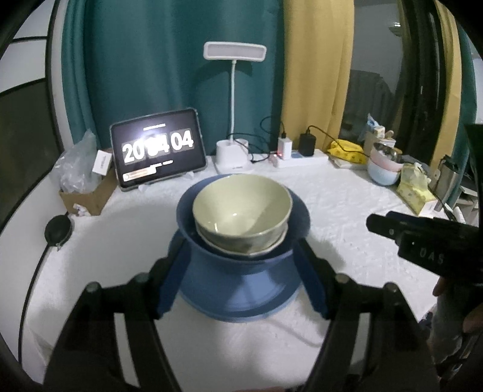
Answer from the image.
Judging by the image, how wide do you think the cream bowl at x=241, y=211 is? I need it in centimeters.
A gripper closing on the cream bowl at x=241, y=211 needs an opening of about 11.4cm.
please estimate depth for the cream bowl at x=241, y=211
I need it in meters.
Measured from the camera, the cream bowl at x=241, y=211 is 0.273m away.
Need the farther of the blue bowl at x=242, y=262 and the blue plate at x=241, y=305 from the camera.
Comparing the blue bowl at x=242, y=262 with the blue plate at x=241, y=305, the object at greater depth is the blue plate.
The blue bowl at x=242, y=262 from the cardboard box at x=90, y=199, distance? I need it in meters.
In the real scene, the blue bowl at x=242, y=262 and the cardboard box at x=90, y=199 are separated by 0.370m, point to point.
